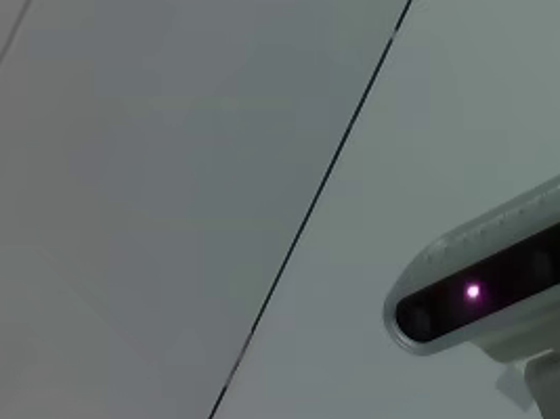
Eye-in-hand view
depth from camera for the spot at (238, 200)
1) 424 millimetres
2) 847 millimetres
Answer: 2
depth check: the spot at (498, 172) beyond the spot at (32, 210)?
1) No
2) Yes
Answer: 2
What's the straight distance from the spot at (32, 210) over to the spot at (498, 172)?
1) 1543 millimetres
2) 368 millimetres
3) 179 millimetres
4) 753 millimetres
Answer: 2
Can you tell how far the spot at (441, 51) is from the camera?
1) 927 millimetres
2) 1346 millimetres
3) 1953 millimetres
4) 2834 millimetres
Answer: 1
